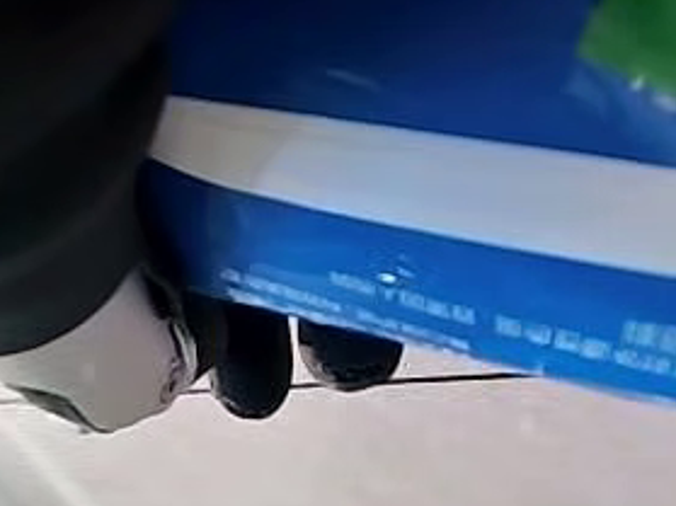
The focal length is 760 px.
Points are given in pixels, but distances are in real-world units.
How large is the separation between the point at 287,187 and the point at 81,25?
0.082ft

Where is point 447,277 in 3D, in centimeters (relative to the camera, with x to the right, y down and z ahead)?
(1.0, 0.2, 7.5)

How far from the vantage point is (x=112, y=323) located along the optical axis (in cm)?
8.9

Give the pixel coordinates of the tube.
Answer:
[640,216]

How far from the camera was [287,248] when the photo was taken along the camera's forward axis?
0.278 feet

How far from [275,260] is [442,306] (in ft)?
0.071

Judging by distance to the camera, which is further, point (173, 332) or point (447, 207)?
point (173, 332)

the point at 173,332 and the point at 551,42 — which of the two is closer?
the point at 551,42

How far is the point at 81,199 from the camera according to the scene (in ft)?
0.246

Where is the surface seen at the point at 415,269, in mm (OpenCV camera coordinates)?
(8, 2, 76)

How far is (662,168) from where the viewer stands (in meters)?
0.063

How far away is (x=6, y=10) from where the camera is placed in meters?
0.060

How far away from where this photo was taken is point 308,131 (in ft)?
0.254

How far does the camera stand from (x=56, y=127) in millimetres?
69

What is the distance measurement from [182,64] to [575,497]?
603mm

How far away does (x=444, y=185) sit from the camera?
7.2 cm

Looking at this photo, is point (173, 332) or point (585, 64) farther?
point (173, 332)

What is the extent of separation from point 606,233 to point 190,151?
42mm
